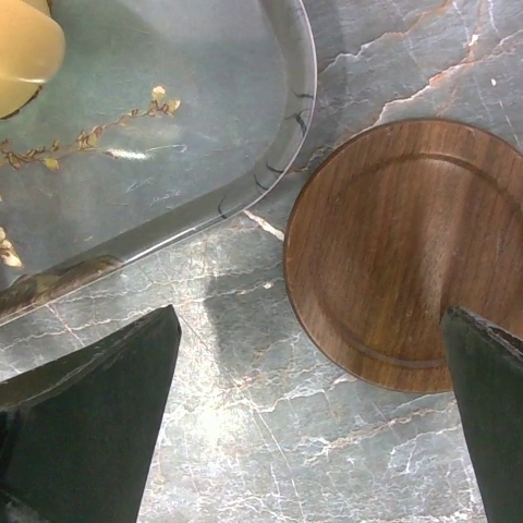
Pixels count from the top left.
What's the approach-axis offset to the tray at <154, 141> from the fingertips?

Counting only the direction the gripper points, the tray at <154, 141> is ahead of the jaw tips by 51 mm.

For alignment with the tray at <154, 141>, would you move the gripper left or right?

Relative to my fingers, the tray at <154, 141> is on my left.

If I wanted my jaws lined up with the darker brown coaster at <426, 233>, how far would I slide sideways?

For the fingers to line up with the darker brown coaster, the hand should shift 38 mm right.

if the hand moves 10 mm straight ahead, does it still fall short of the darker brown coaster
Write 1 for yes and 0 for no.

1

